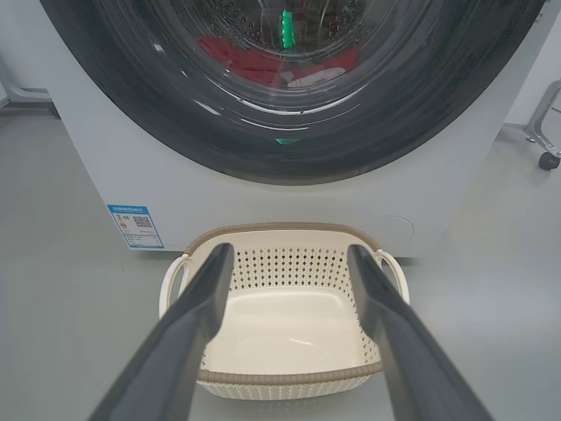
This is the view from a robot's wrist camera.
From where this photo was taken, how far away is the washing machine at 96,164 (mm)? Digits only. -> 433
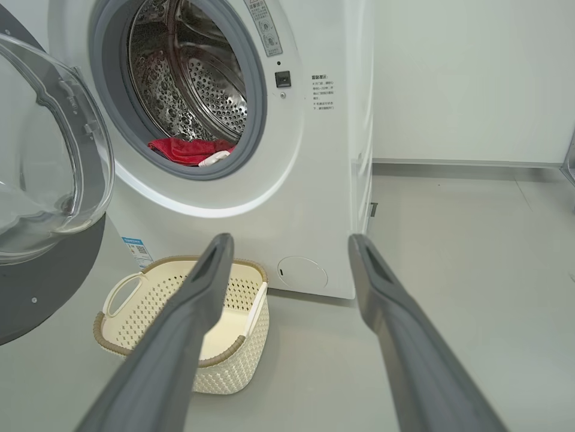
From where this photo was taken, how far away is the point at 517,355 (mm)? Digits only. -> 484
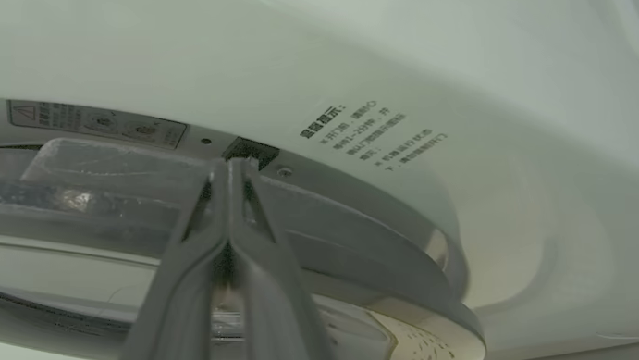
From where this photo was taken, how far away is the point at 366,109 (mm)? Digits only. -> 163
